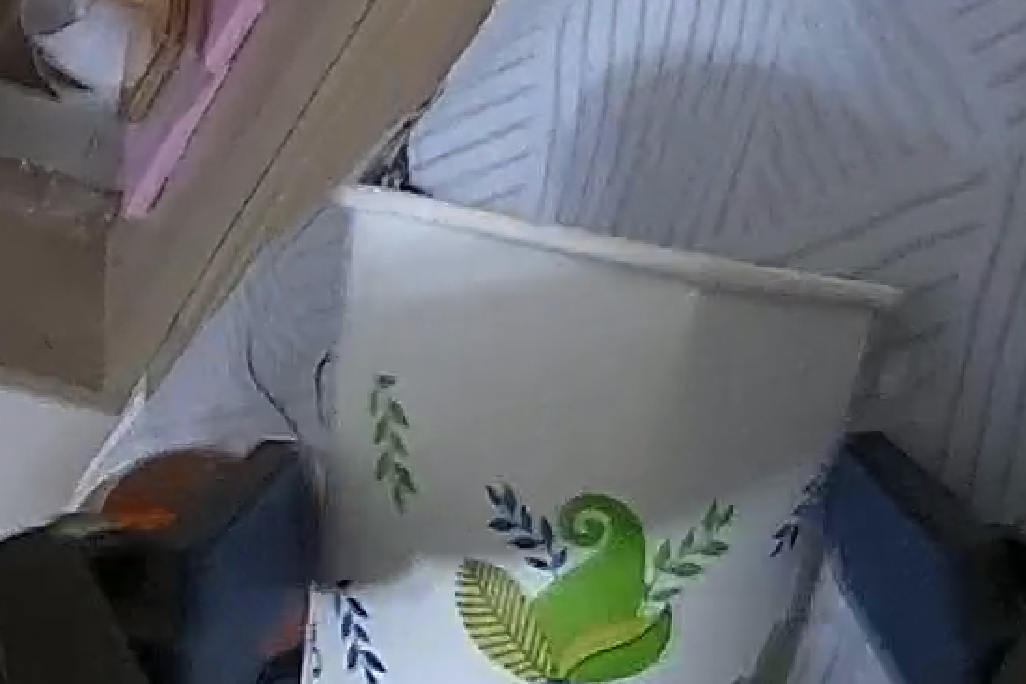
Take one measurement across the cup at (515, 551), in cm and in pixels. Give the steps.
Physical size ≈ 4.7 cm
Edges: (322, 512), (797, 608)
Size in pixels = √((797 − 322)² + (608 − 512)²) = 485 px
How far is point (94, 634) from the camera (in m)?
0.080
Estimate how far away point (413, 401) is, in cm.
12.4
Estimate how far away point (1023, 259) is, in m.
0.146
